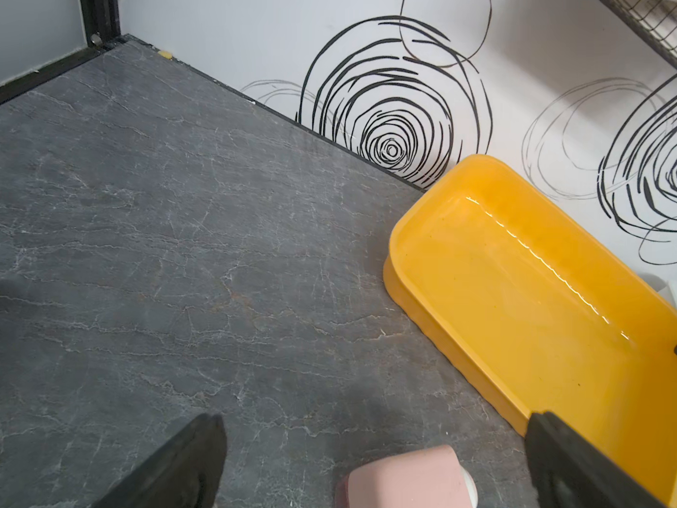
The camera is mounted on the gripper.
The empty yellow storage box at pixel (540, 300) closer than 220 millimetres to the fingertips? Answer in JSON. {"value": false}
